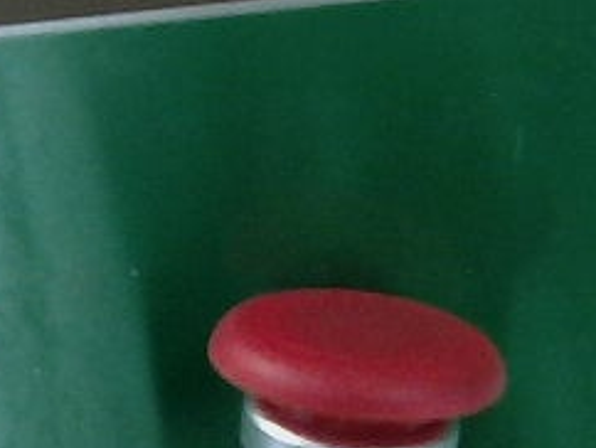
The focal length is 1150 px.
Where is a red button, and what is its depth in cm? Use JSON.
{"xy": [355, 368], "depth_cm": 15.4}
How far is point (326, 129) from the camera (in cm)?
16.9
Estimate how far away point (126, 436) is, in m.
0.177
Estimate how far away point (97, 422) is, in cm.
17.7
